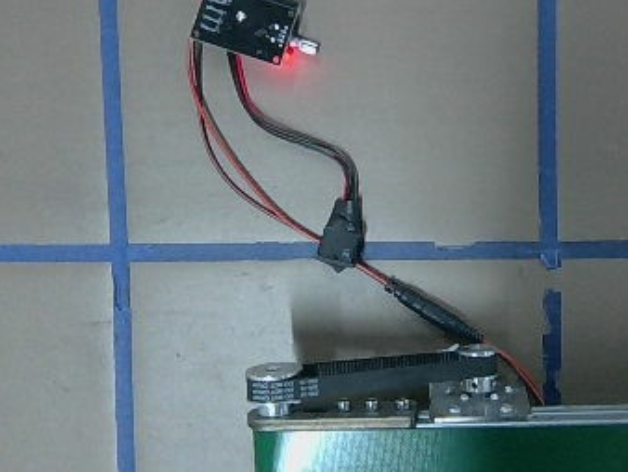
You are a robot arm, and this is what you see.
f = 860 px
Could you work out the distance between pixel 162,383 and pixel 30,116, in inches? Answer in a sentence.
Answer: The actual distance between pixel 162,383 and pixel 30,116 is close to 6.6 inches.
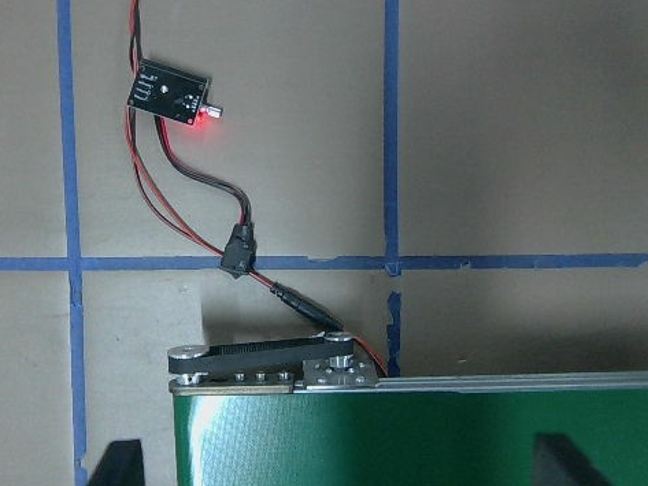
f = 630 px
Could you work out the distance between pixel 599,137 and pixel 128,136, in inches? Answer in a sentence.
Answer: The actual distance between pixel 599,137 and pixel 128,136 is close to 13.5 inches.
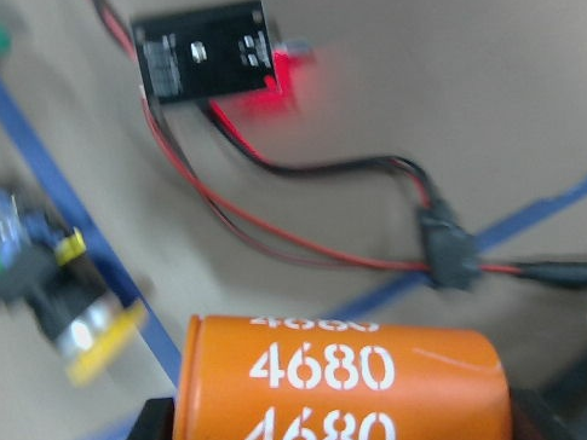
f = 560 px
Could you work out the distance between pixel 40,148 and pixel 408,17, in inches? Answer in a sentence.
Answer: The actual distance between pixel 40,148 and pixel 408,17 is close to 6.6 inches.
